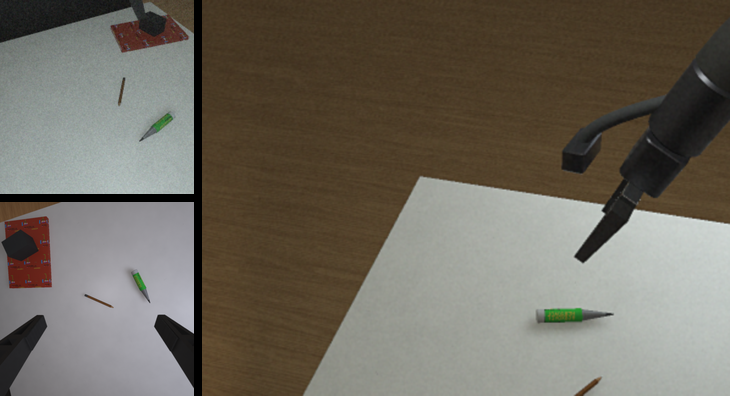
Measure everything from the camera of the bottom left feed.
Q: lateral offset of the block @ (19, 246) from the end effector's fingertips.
23.0 centimeters to the left.

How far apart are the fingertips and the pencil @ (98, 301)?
24.8 centimeters.

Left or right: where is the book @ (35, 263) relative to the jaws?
Left.

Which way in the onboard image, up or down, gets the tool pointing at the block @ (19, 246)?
Up.

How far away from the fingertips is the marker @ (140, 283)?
25.6 centimeters.

